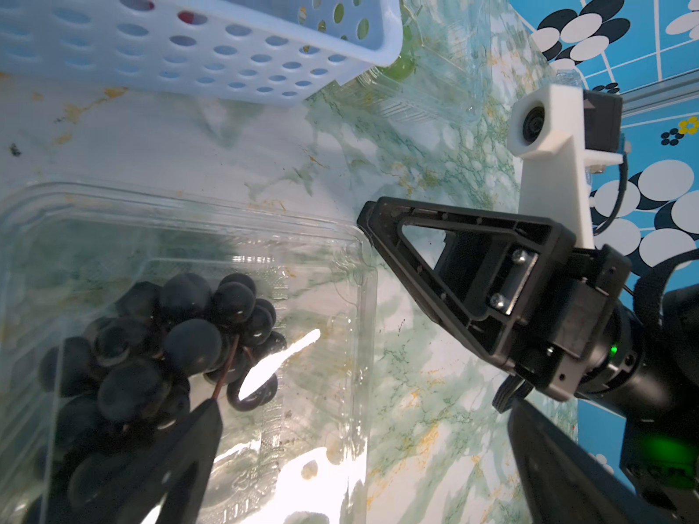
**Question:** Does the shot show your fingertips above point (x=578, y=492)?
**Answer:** Yes.

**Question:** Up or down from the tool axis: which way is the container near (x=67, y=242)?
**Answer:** Move the gripper up.

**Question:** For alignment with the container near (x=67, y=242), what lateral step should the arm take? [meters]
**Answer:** 0.124 m left, roughly.

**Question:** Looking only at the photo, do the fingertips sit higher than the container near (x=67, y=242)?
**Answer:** No.

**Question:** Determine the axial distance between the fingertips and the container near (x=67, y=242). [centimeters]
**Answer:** 5.1 cm.

